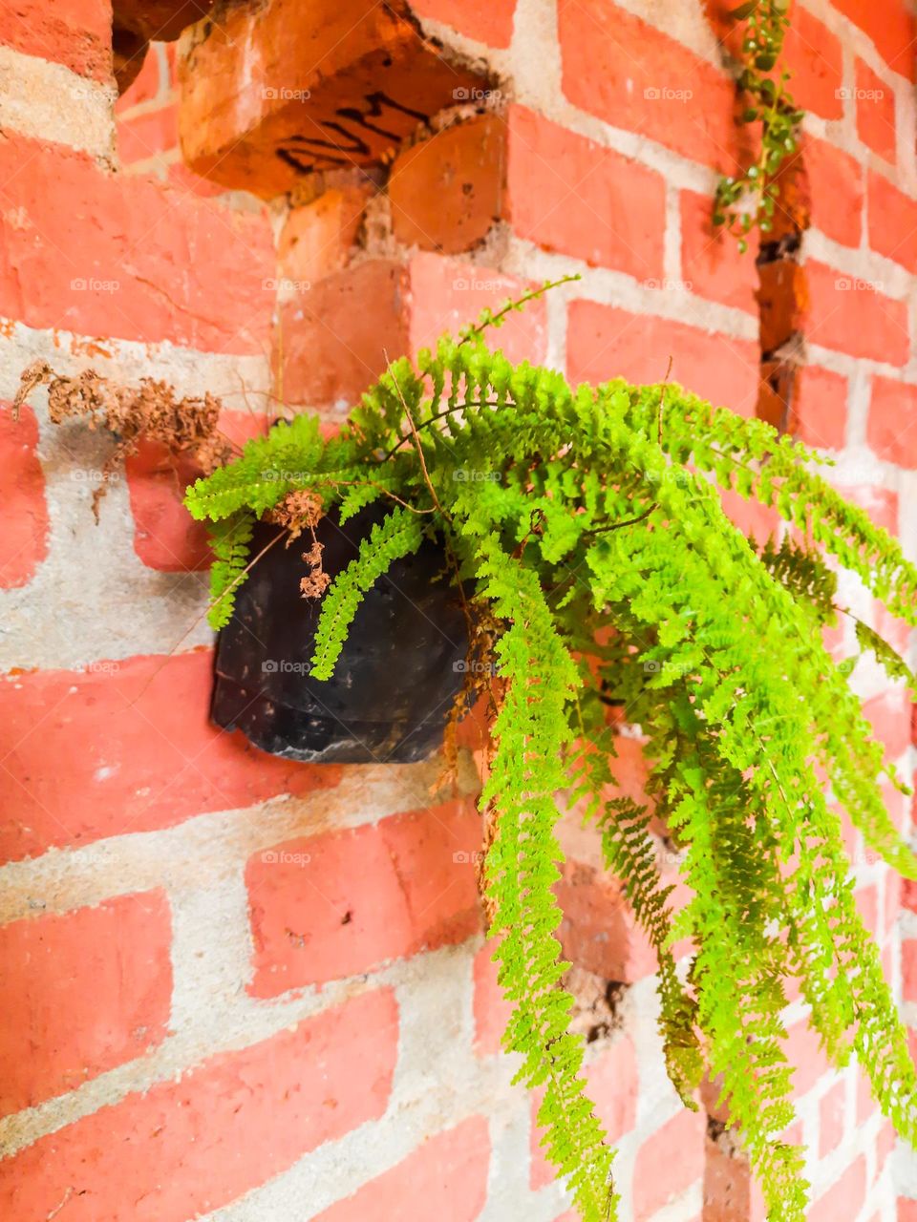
teleop here, will the black plastic pot near (368, 667) fit between the pads at 6 cm open? Answer yes or no. Answer: No
Which is closer to where the photo was taken from, the black plastic pot near (368, 667) or the brick near (392, 323)? Answer: The black plastic pot
how far is the black plastic pot near (368, 667) from the brick near (392, 323) in real life
No need to be exact. Answer: 24 cm
